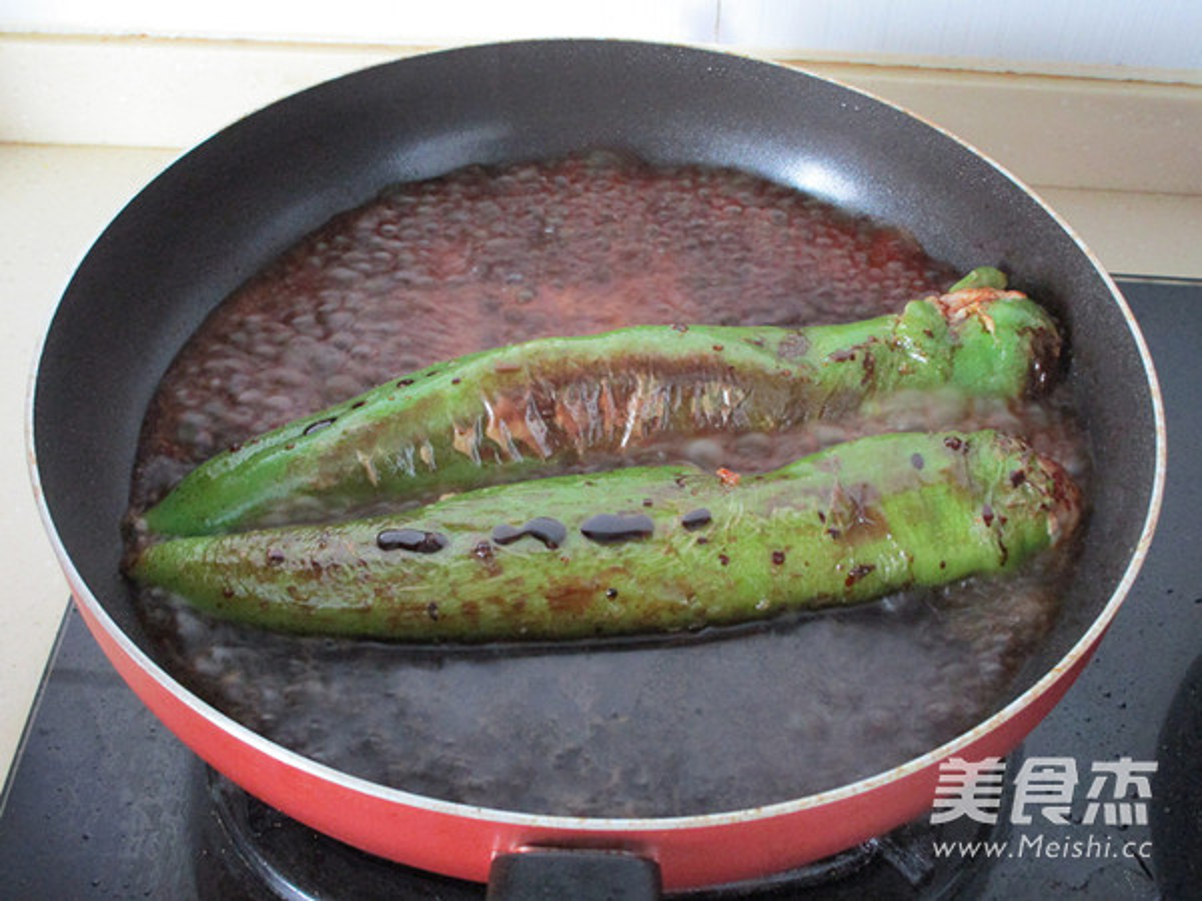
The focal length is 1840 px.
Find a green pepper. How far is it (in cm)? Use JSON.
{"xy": [644, 543], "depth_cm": 40.9}
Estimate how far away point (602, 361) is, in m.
0.441
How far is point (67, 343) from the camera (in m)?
0.446
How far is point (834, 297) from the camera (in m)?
0.489
